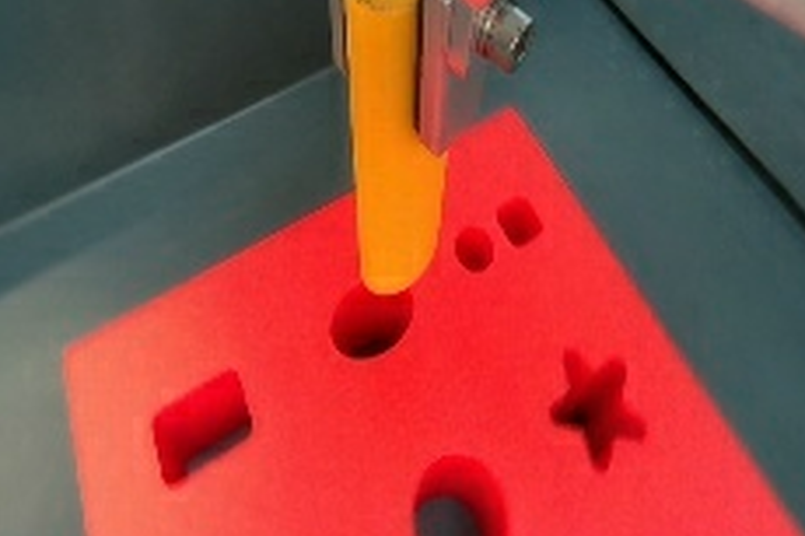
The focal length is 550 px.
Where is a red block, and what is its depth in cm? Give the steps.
Pixel: (260, 443)
Edges: (68, 378), (691, 378)
Apparent size = 691 - 68 = 623 px
Real size ≈ 25.2 cm
Distance from the camera = focal length · real size / apparent size = 550 · 25.2 / 623 = 22.2 cm
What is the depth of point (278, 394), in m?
0.216
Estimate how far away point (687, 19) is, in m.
0.358
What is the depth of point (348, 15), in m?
0.127
